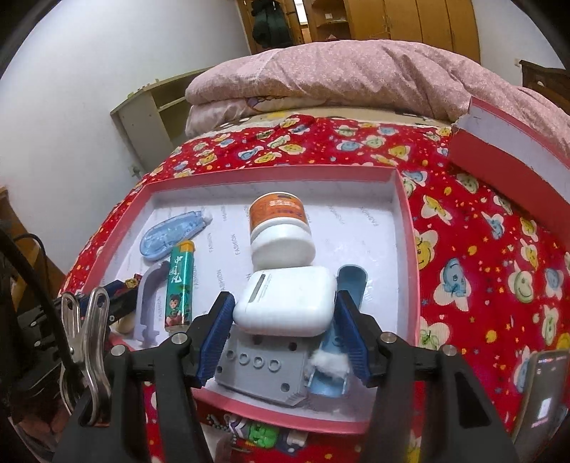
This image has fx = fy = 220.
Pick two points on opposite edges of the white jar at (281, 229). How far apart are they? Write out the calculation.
Actual span ≈ 3.7 cm
Edges: (250, 232), (309, 227)
Span in pixels = √((309 - 250)² + (232 - 227)²) = 59 px
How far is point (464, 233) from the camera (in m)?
0.143
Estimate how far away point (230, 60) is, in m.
1.914
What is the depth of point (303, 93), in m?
0.481
